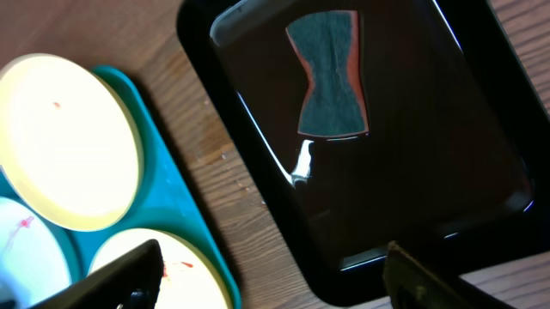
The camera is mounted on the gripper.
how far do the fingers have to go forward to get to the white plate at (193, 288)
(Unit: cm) About 13.1 cm along the axis.
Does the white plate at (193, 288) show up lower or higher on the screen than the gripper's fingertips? In the picture, the white plate at (193, 288) appears lower than the gripper's fingertips.
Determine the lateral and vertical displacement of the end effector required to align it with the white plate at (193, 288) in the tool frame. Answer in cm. The gripper should go 8.3 cm to the left and 17.7 cm down.
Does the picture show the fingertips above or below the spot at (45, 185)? In the picture, the fingertips are below the spot at (45, 185).
